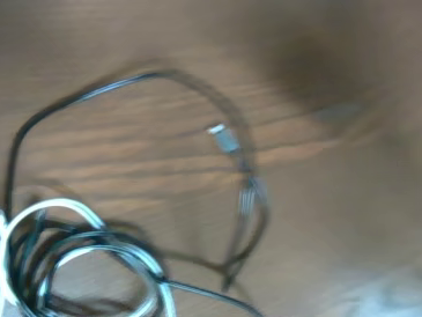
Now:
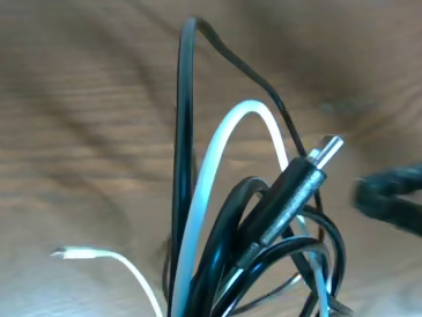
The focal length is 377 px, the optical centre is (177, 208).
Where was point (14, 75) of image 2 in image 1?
[6, 89]
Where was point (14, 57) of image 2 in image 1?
[5, 68]
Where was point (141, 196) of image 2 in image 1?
[144, 214]
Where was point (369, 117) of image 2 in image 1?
[358, 123]
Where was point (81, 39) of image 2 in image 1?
[77, 48]
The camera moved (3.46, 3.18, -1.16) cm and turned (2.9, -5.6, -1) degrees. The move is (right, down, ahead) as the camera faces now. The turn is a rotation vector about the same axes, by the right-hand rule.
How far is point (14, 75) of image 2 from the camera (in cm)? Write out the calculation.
Match in image 1: (6, 89)
Lens distortion: small
Without the rotation = (6, 89) rotated by (-2.9, 5.6, 1) degrees = (53, 111)
Parallax in x = 53 - 14 = 39 px
Pixels from centre = 53 - 177 = -124 px
Depth = (focal length · move right - pixels from centre · move ahead) / parallax = (377 · 3.46 - (-124) · (-1.16)) / 39 = (1304.42 - 143.84) / 39 = 1160.58 / 39 = 29.8 cm
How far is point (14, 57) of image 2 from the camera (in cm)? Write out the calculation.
Match in image 1: (5, 68)
Lens distortion: small
Without the rotation = (5, 68) rotated by (-2.9, 5.6, 1) degrees = (52, 92)
Parallax in x = 52 - 14 = 38 px
Pixels from centre = 52 - 177 = -125 px
Depth = (focal length · move right - pixels from centre · move ahead) / parallax = (377 · 3.46 - (-125) · (-1.16)) / 38 = (1304.42 - 145) / 38 = 1159.42 / 38 = 30.5 cm
